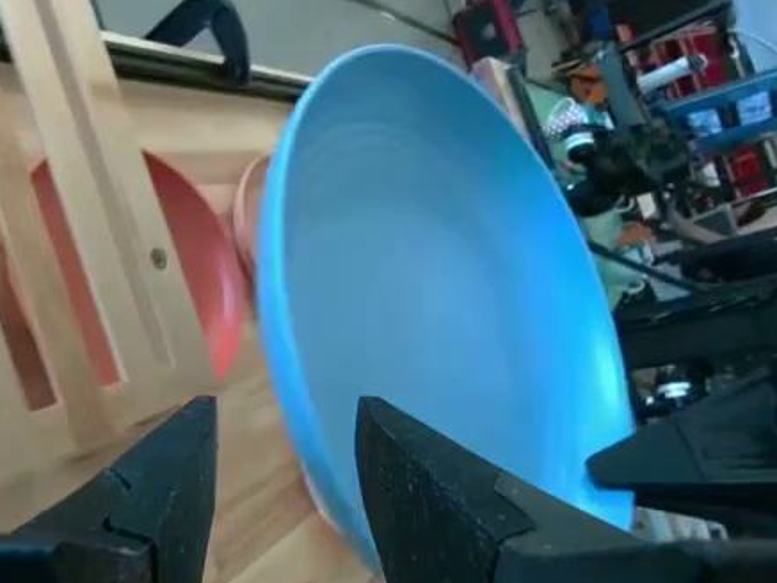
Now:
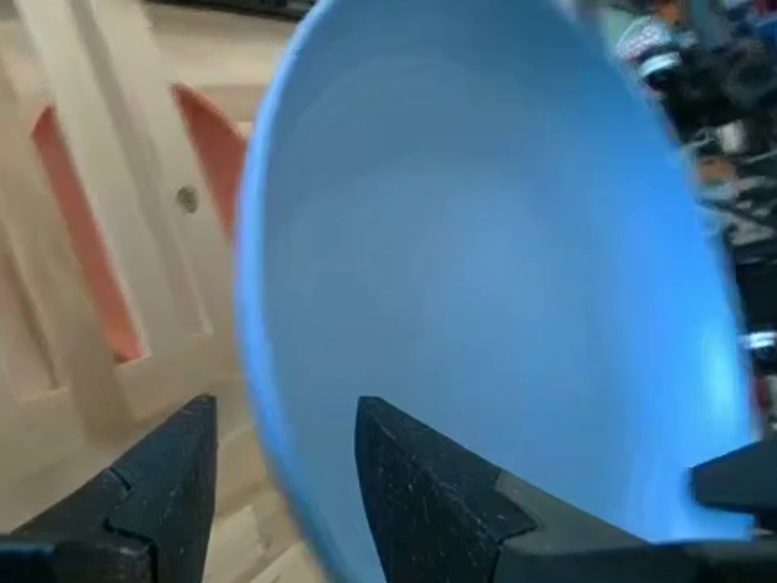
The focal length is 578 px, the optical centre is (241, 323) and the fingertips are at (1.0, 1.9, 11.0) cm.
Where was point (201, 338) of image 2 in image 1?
[168, 371]
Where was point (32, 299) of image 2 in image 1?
[36, 334]
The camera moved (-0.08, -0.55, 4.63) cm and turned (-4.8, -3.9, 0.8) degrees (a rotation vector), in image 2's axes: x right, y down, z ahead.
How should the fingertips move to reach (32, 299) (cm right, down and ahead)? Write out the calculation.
In image 1: (36, 334)
Lens distortion: small
Corrected for the turn = (36, 334) rotated by (4.8, 3.9, -0.8) degrees = (79, 288)
Disparity in x = 79 − 32 = 47 px
Pixels from centre = 79 − 241 = -162 px
Depth = (focal length × move right − pixels from centre × move ahead) ÷ disparity = (578 × (-0.08) − (-162) × 4.63) ÷ 47 = (-46.24 − (-750.06)) ÷ 47 = 703.82 ÷ 47 = 15.0 cm
Right of the camera = (x − centre x) × depth ÷ focal length = (32 − 241) × 15.0 ÷ 578 = -5.4 cm
Down from the camera = (y − centre y) × depth ÷ focal length = (299 − 323) × 15.0 ÷ 578 = -0.6 cm
From the fingertips = (right, down, depth) − fingertips = (-5.4, -0.6, 15.0) − (1.0, 1.9, 11.0) = (-6.4, -2.5, 4.0) cm
Between the fingers? no
